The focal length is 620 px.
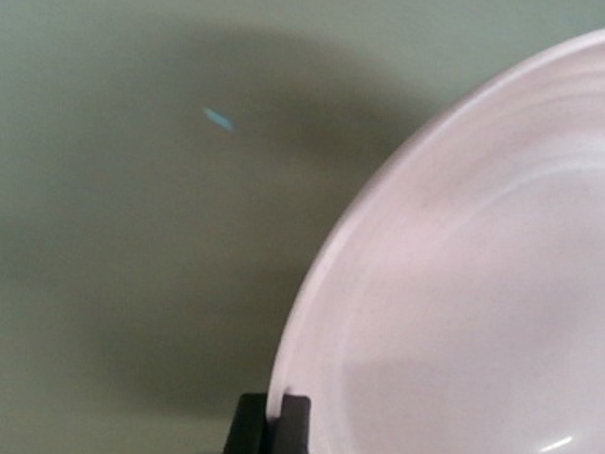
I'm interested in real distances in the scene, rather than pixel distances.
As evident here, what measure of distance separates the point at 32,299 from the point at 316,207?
149 millimetres

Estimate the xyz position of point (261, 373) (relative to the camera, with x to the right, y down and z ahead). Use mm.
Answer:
(-23, 80, 339)

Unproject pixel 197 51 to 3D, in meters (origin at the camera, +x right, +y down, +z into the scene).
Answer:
(-0.048, -0.081, 0.285)

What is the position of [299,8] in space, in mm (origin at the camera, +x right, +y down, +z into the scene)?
(-1, -102, 286)

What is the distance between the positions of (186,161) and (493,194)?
178 millimetres

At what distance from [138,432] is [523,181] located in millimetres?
262

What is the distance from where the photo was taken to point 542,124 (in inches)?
5.84

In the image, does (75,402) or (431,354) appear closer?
(431,354)

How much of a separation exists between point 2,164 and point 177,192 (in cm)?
8.0

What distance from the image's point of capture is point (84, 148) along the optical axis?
11.39 inches

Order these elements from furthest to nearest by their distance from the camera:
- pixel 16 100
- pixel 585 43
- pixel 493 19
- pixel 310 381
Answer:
1. pixel 493 19
2. pixel 16 100
3. pixel 310 381
4. pixel 585 43

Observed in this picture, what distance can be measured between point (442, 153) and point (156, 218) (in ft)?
0.63

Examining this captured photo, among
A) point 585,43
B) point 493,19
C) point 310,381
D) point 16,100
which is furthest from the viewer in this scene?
point 493,19

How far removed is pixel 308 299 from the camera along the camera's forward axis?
0.486 feet

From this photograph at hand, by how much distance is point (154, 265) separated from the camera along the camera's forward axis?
31.1 cm

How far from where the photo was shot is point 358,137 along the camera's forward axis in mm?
309

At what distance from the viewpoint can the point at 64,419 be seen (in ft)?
1.07

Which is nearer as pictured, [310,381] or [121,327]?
[310,381]

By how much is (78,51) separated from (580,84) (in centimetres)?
21.8

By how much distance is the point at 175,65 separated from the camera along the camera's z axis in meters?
0.28

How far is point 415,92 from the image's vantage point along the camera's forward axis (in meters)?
0.31

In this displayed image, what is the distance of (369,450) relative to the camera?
7.05 inches

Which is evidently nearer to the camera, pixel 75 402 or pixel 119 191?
pixel 119 191
